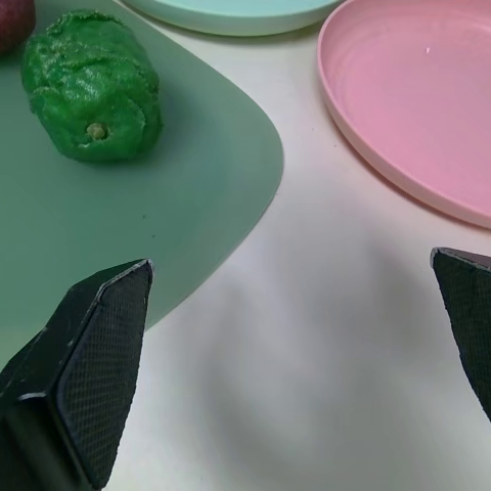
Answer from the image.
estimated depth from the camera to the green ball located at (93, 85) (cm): 15.4
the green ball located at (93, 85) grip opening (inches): 2.1
